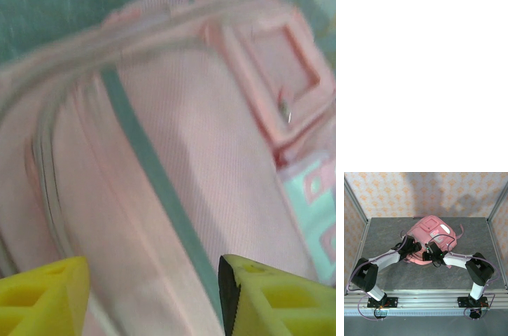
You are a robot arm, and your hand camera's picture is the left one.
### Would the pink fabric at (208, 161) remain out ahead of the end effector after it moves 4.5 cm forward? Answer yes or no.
Yes.

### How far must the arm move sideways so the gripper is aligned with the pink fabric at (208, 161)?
Right: 3.3 cm.

